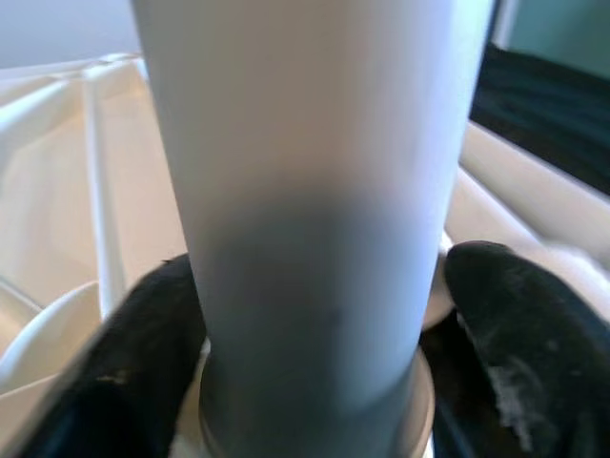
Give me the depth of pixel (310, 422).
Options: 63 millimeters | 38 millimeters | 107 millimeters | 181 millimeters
63 millimeters
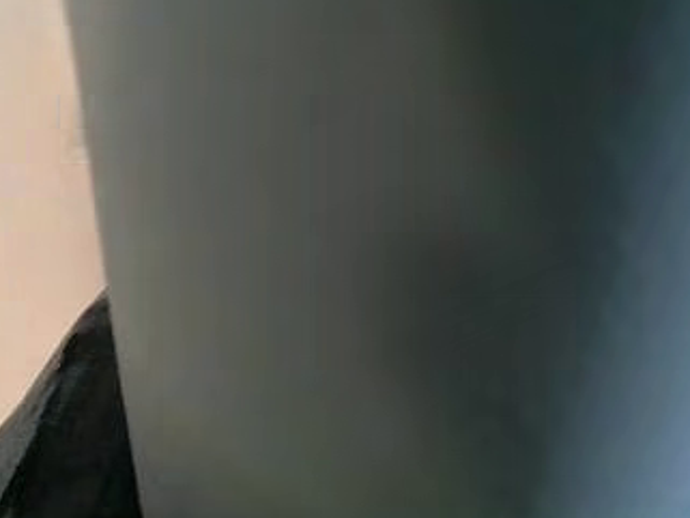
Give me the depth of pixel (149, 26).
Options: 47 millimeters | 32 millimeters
47 millimeters
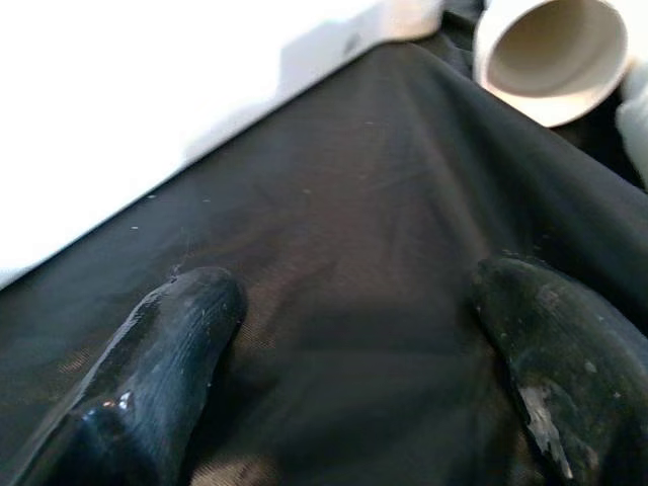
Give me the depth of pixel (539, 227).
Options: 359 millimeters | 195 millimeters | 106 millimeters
106 millimeters
